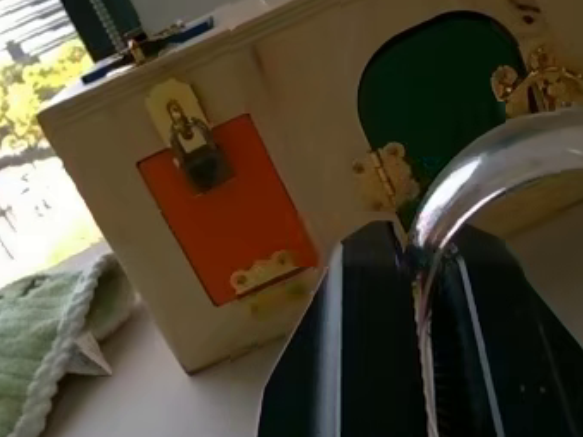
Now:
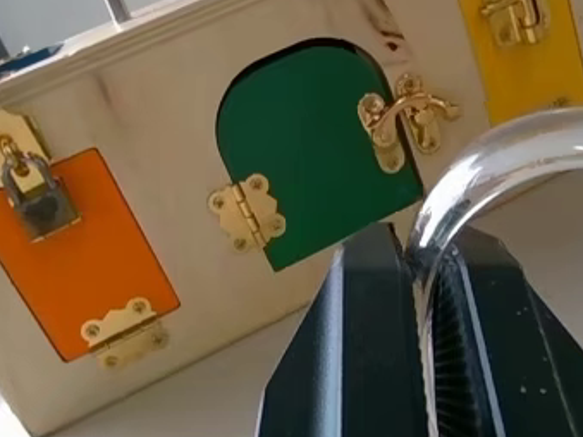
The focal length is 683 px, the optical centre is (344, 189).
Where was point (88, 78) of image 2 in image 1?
[245, 50]
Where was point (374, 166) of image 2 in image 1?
hidden
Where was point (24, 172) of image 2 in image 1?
[189, 136]
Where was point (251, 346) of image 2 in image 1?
hidden
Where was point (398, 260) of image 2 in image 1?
on the gripper
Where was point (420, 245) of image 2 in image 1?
on the gripper
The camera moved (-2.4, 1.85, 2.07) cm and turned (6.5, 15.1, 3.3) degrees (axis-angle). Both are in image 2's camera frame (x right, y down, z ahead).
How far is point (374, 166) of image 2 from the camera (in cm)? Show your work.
Same point in image 1: hidden, so can't triangulate
Estimated depth ≈ 25.8 cm
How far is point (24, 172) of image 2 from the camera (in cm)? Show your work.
Same point in image 1: (189, 136)
Lens distortion: small
Without the rotation = (189, 136) rotated by (-6.5, -15.1, -3.3) degrees = (-18, 228)
Disparity in y = 228 − 172 = 56 px
Pixels from centre = 228 − 189 = 39 px
Depth = (focal length × move down − pixels from centre × move ahead) / disparity = (683 × 1.85 − 39 × 2.07) / 56 = (1263.55 − 80.73) / 56 = 1182.82 / 56 = 21.1 cm
